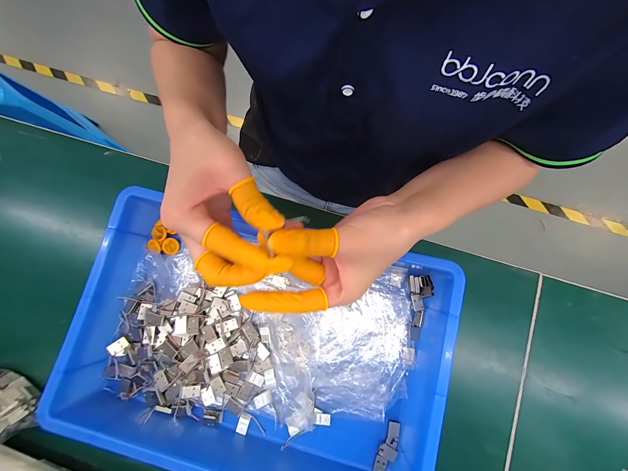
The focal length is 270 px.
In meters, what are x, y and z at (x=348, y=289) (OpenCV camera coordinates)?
(0.026, 0.041, 0.204)

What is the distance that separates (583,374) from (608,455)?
83 millimetres

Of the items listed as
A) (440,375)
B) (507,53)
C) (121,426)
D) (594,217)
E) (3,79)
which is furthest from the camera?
(594,217)

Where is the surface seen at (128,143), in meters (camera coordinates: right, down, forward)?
(-1.035, -0.511, 1.487)

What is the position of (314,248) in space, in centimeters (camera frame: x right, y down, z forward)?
(0.0, 0.9, 18.0)

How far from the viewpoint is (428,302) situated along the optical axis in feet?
0.99

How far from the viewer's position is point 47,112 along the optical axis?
0.94 meters

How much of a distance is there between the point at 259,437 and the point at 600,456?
0.37 meters

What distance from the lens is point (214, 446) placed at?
0.931ft

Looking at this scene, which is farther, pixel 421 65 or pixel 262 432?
pixel 262 432

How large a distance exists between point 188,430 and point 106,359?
0.12 m

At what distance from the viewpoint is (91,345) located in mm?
281

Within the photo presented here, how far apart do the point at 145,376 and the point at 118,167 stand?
0.27 meters

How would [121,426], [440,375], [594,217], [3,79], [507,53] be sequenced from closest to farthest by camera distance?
1. [507,53]
2. [440,375]
3. [121,426]
4. [3,79]
5. [594,217]

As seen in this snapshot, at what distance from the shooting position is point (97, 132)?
3.770ft

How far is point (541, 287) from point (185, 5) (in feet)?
1.53

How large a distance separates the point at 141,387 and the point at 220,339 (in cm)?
10.6

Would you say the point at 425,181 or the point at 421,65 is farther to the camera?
the point at 425,181

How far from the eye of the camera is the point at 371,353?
0.966 ft

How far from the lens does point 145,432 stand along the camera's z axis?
28.8 cm

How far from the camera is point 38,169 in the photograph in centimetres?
37.3

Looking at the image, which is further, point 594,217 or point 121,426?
point 594,217

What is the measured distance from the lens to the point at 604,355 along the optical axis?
30.2cm
